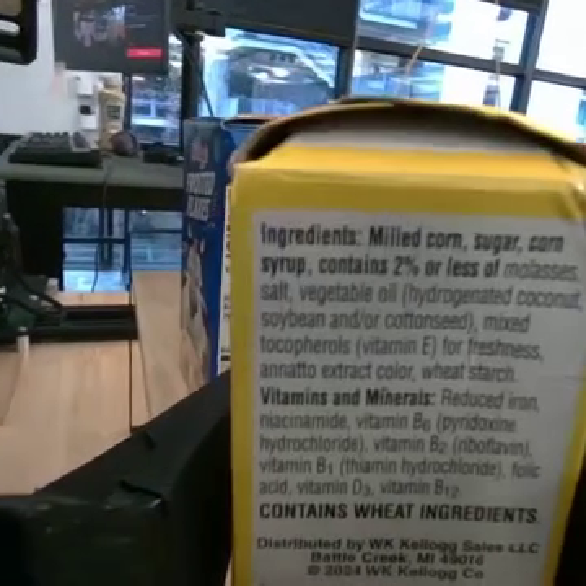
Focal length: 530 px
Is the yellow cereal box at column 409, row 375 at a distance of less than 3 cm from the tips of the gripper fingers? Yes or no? No
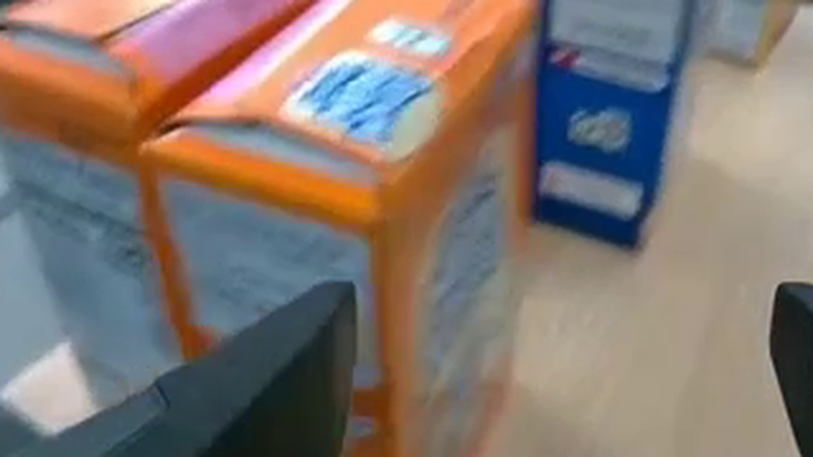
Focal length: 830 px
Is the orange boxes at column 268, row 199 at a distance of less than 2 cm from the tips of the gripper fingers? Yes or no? No
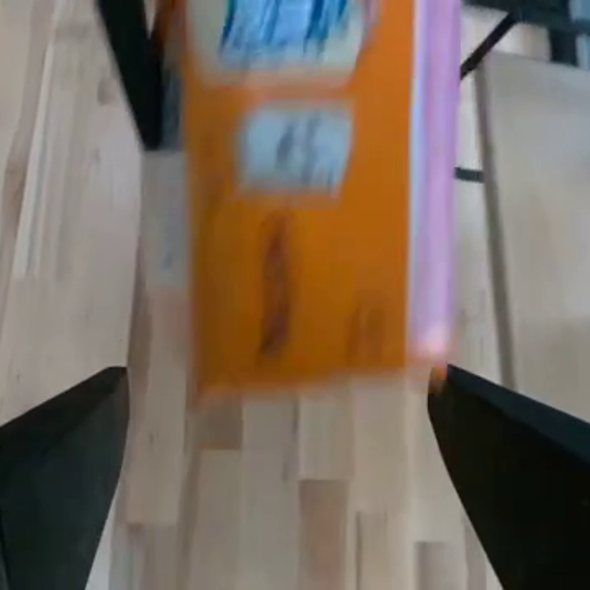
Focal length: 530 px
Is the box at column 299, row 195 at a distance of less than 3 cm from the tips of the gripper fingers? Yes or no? No
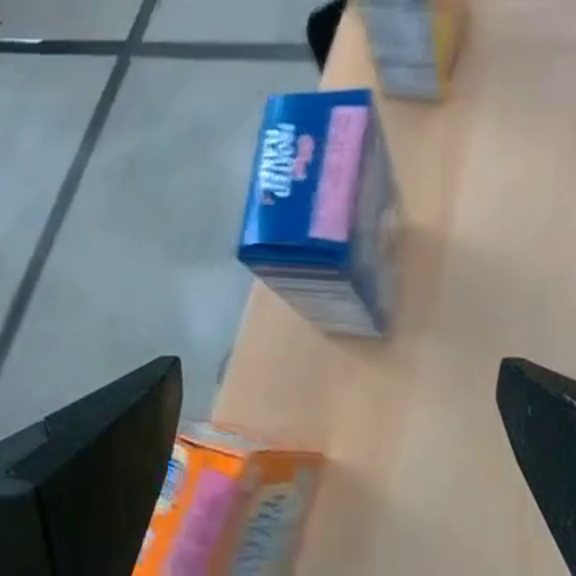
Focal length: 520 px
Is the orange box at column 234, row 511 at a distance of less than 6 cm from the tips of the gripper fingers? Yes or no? No
